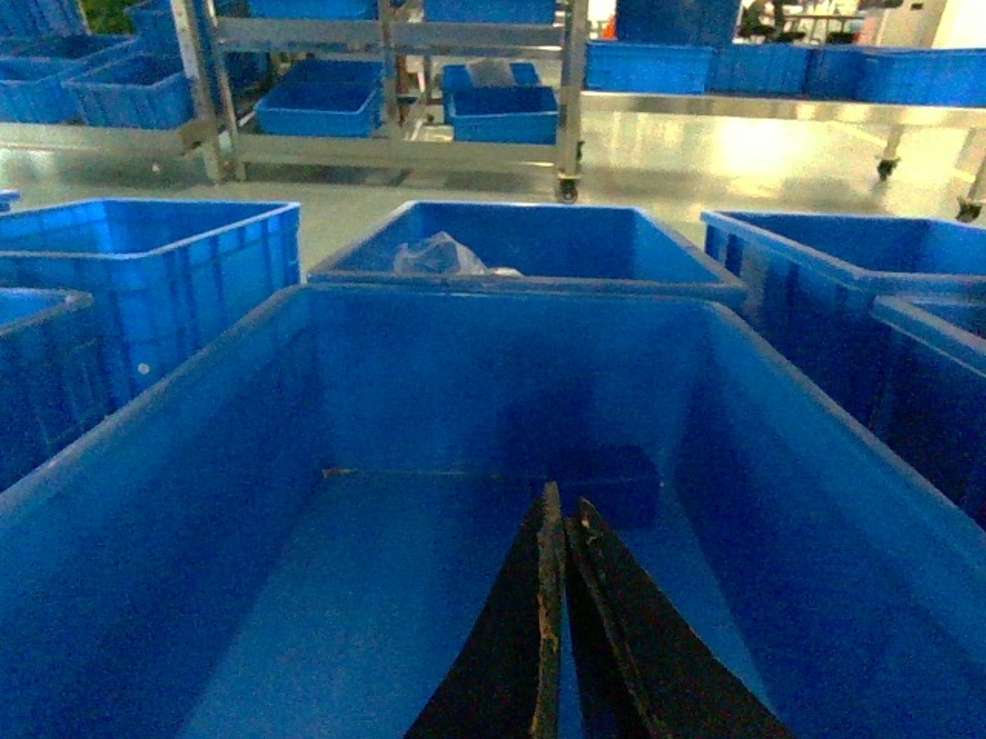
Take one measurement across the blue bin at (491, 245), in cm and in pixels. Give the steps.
Physical size ≈ 34.4 cm
Edges: (360, 237), (711, 259)
Size in pixels = √((711 − 360)² + (259 − 237)²) = 352 px
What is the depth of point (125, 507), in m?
0.25
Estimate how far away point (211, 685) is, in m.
0.32
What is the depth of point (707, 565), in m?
0.41
